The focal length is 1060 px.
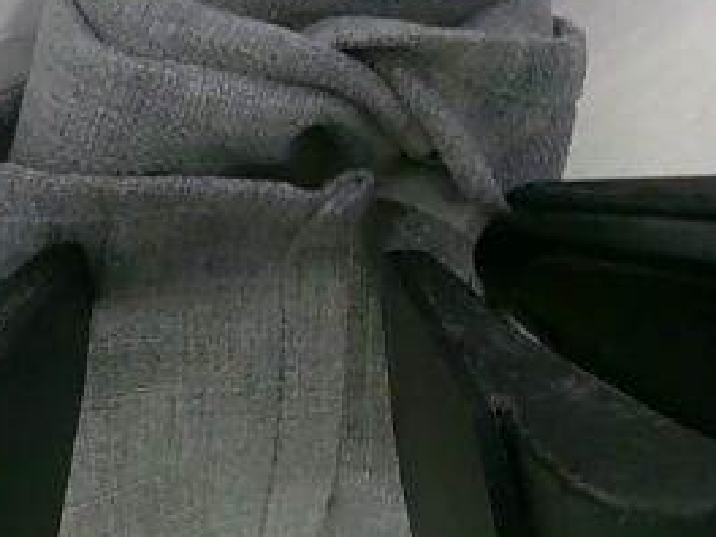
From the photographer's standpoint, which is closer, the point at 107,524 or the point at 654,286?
the point at 654,286

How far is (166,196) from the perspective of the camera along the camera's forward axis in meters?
0.140

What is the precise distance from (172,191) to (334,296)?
0.110 ft

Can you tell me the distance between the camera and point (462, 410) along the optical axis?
9.1 centimetres

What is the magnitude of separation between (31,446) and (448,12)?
8.6cm

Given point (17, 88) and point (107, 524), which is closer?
point (17, 88)

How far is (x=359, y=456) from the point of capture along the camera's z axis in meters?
0.183

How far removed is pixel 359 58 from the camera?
0.470 ft

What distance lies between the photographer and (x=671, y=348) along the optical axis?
0.425 feet

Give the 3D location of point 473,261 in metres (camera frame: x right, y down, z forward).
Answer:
(0.016, -0.001, 0.152)

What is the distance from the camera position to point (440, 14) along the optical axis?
15.5 centimetres

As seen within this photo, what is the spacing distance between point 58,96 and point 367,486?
3.54 inches

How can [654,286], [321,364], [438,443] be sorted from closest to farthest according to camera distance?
1. [438,443]
2. [654,286]
3. [321,364]

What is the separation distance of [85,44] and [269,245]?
0.039 m

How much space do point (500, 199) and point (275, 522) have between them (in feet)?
0.239

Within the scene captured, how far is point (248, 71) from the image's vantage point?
0.136 meters

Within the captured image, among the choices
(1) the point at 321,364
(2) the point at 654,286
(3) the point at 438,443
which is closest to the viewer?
(3) the point at 438,443

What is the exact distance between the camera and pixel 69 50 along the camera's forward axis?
0.132 metres

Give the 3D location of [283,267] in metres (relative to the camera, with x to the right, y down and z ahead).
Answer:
(-0.011, 0.000, 0.155)

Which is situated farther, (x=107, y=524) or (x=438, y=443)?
(x=107, y=524)

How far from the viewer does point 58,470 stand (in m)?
0.127

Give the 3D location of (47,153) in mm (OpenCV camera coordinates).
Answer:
(-41, -15, 137)

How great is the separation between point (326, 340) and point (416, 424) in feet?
0.157
